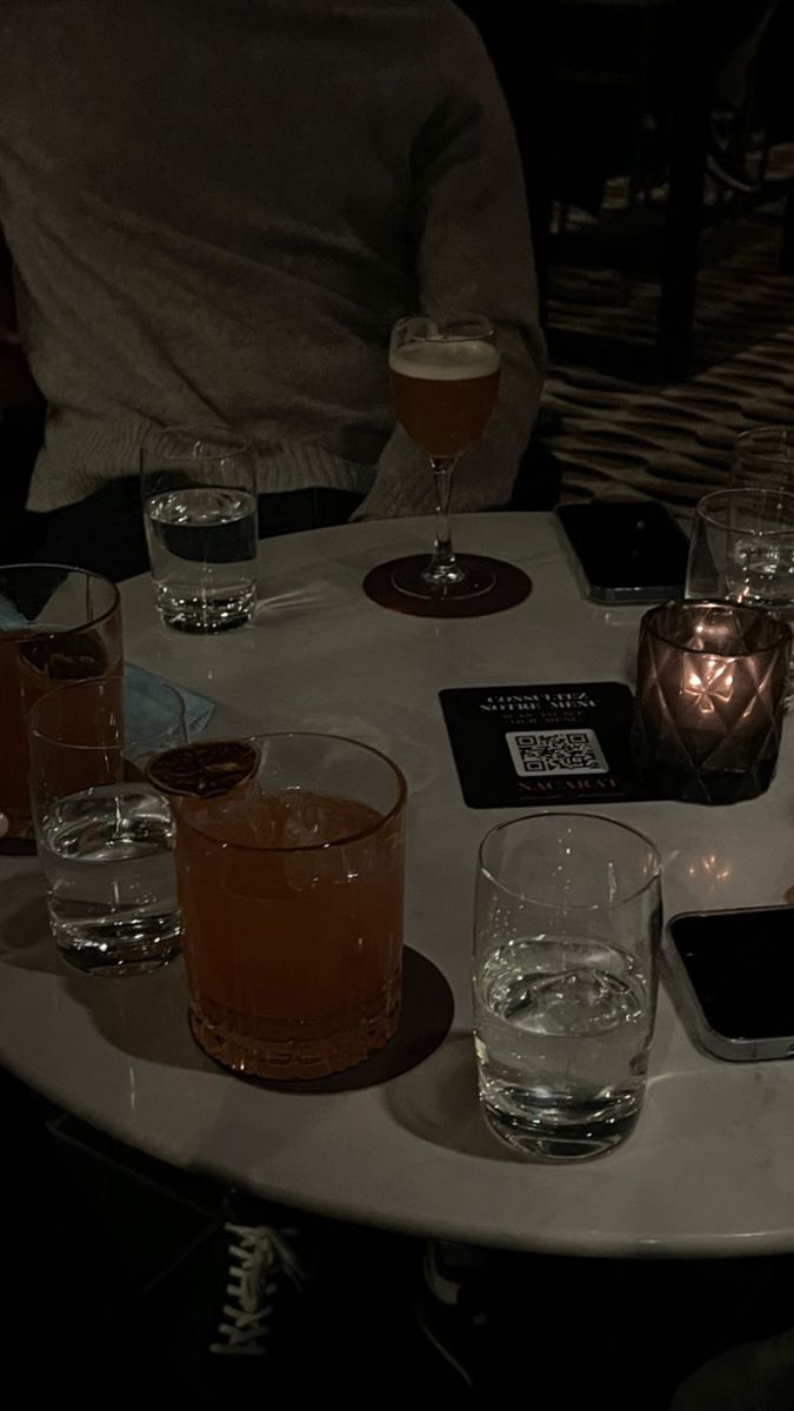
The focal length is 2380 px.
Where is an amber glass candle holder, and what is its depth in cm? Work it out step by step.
Location: (709, 700)
Edge pixels: (698, 802), (719, 602)
Size in the image = sqrt((719 - 698)**2 + (802 - 602)**2) = 201 px
Physical size ~ 8.8 cm
Depth = focal length * physical size / size in the image = 2380 * 8.8 / 201 = 104.2 cm
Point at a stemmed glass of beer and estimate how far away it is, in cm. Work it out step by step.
Location: (442, 432)
Edge pixels: (442, 319), (445, 599)
Size in the image = sqrt((445 - 442)**2 + (599 - 319)**2) = 280 px
Physical size ~ 14.7 cm
Depth = focal length * physical size / size in the image = 2380 * 14.7 / 280 = 125.0 cm
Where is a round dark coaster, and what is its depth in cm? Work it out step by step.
Location: (451, 606)
Edge pixels: (364, 588), (532, 587)
Size in the image = sqrt((532 - 364)**2 + (588 - 587)**2) = 168 px
Physical size ~ 8.8 cm
Depth = focal length * physical size / size in the image = 2380 * 8.8 / 168 = 124.7 cm
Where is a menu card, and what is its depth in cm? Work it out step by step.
Location: (541, 743)
Edge pixels: (449, 739), (629, 748)
Size in the image = sqrt((629 - 449)**2 + (748 - 739)**2) = 180 px
Physical size ~ 8.3 cm
Depth = focal length * physical size / size in the image = 2380 * 8.3 / 180 = 109.7 cm
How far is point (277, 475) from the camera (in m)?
1.573
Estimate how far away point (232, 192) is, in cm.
155.3
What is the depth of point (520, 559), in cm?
129.7
